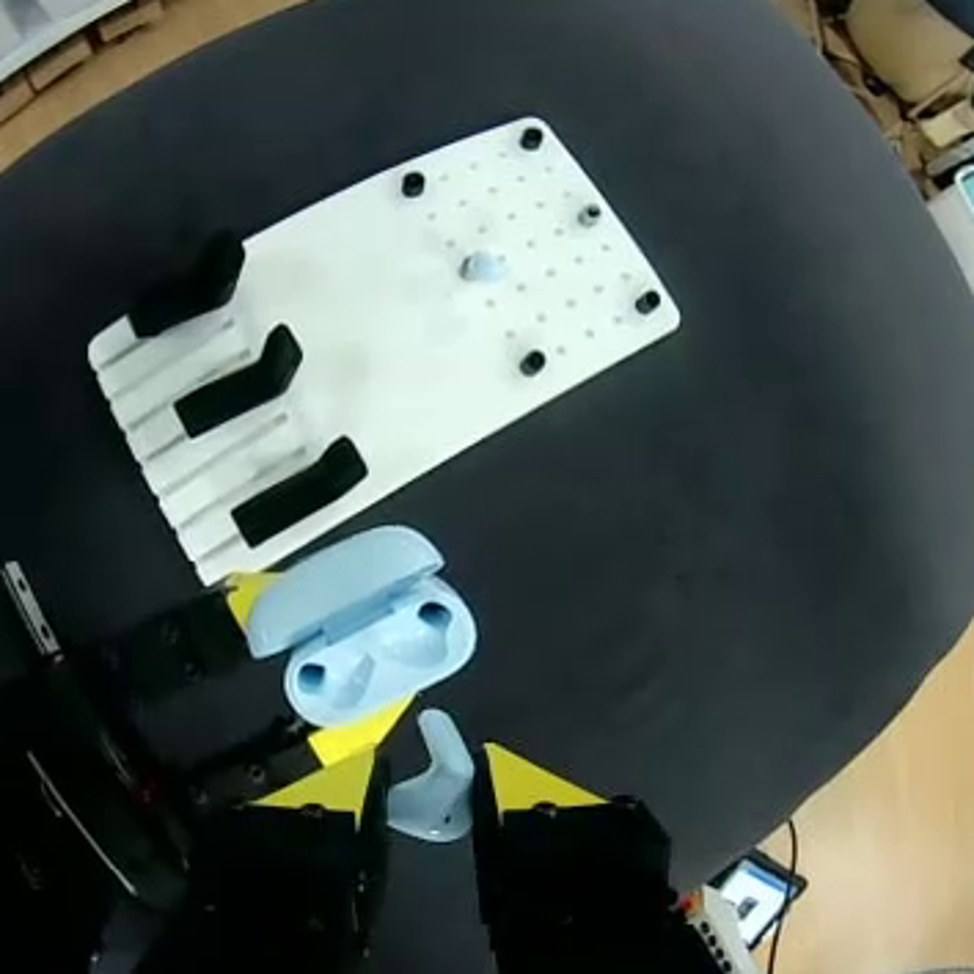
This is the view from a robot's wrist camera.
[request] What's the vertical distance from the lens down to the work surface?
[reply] 11.5 inches
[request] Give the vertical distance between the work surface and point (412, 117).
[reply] 0.0 inches
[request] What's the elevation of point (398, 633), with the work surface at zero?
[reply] 6.1 inches
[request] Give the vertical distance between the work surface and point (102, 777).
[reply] 6.0 inches
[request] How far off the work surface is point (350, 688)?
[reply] 6.0 inches
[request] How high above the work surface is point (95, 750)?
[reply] 5.9 inches
